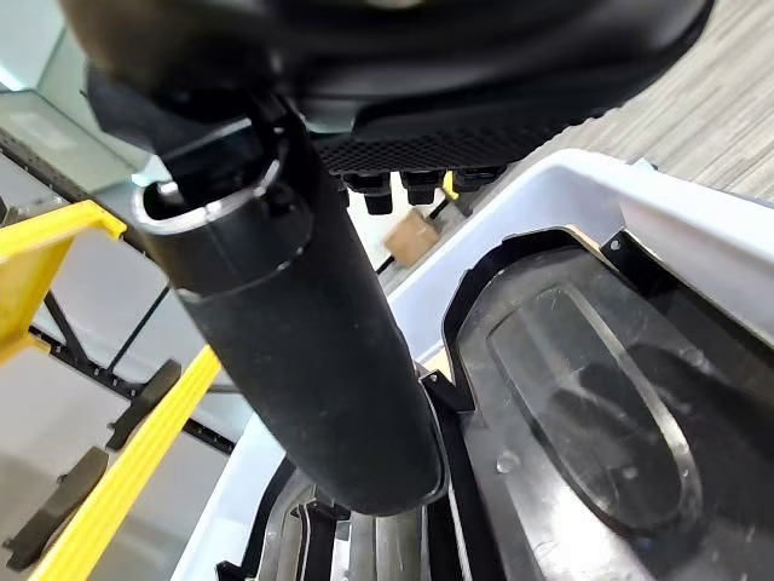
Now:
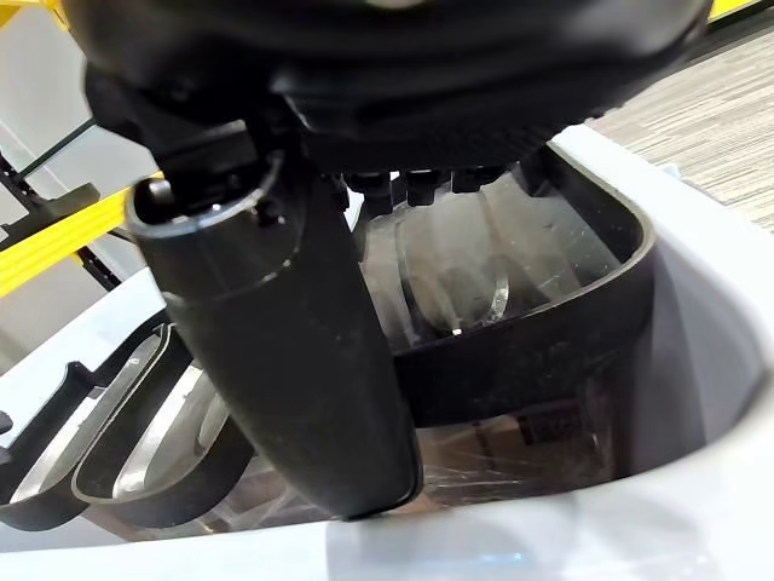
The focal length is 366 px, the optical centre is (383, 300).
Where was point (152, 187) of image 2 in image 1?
on the gripper
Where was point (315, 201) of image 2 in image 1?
on the gripper
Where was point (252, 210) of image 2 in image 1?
moved
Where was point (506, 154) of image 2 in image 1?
on the gripper
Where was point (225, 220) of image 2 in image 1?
moved
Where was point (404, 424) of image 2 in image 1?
on the gripper
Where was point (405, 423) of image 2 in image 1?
on the gripper
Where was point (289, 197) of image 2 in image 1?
on the gripper
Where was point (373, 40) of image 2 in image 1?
on the gripper
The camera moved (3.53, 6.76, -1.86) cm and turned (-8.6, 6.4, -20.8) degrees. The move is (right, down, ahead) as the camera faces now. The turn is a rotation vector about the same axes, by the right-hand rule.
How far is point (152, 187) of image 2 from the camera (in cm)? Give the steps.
In image 1: it moves with the camera, so can't triangulate
Depth by eye ~ 5.6 cm
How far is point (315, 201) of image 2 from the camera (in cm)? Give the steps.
In image 1: it moves with the camera, so can't triangulate
Depth by eye ~ 5.9 cm
